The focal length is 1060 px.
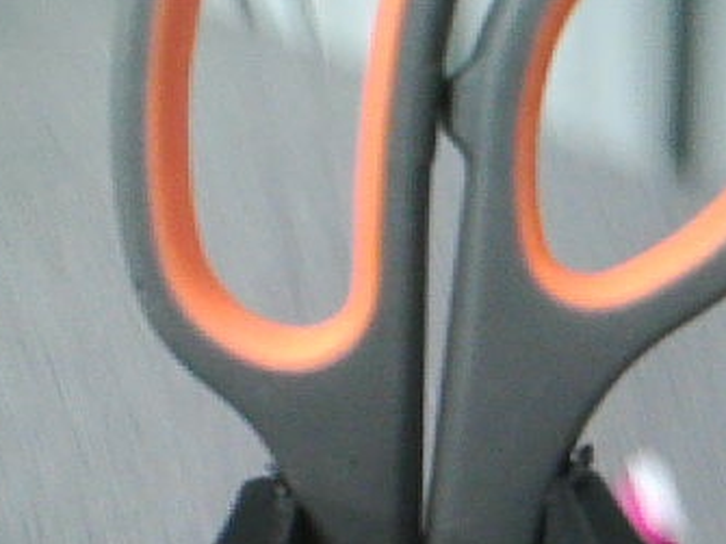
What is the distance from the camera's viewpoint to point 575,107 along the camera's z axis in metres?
0.622

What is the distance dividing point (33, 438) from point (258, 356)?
407mm

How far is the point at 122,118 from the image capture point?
105 mm

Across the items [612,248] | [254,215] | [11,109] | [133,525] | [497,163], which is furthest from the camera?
[11,109]

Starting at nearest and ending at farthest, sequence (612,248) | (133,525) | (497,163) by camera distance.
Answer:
(497,163)
(133,525)
(612,248)

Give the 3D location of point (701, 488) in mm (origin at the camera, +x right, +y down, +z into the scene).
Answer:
(137, 88, 423)

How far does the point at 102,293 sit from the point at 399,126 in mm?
484

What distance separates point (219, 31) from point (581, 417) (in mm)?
709

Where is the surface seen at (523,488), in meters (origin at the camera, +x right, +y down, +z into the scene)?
(0.016, 0.021, 0.104)

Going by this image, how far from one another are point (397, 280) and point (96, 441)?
40.2 centimetres

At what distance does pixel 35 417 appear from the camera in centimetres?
49.4

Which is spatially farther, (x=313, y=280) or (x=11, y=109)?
(x=11, y=109)

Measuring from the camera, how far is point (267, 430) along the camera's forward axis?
0.106 metres

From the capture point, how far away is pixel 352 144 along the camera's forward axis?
0.650 m

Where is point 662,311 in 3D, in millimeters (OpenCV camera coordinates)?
(29, 4, 101)

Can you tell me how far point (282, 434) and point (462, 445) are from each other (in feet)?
0.059

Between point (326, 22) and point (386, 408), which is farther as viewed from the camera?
point (326, 22)

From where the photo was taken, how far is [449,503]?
0.105 m

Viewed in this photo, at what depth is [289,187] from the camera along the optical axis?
2.049 ft

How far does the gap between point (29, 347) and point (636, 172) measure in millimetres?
338

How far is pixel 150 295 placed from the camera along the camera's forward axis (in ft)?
0.348

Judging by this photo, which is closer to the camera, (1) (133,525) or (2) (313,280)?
(1) (133,525)

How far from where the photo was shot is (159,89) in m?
0.104
